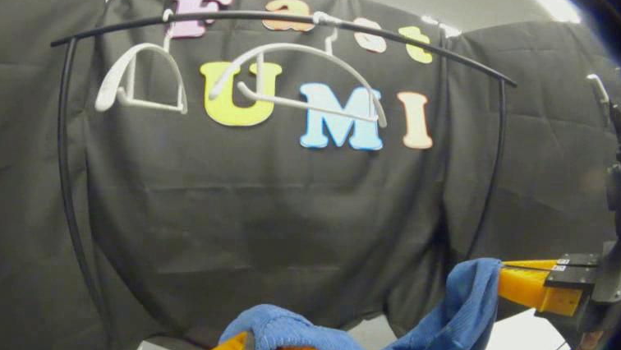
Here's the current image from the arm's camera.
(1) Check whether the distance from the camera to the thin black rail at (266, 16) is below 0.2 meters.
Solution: Nope
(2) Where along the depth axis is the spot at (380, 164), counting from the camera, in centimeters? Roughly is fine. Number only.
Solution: 114
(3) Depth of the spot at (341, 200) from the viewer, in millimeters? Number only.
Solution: 1101
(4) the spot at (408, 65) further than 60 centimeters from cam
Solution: Yep
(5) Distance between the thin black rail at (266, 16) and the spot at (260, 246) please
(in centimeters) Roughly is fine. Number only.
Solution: 94
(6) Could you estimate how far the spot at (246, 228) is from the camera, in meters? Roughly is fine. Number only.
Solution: 1.01
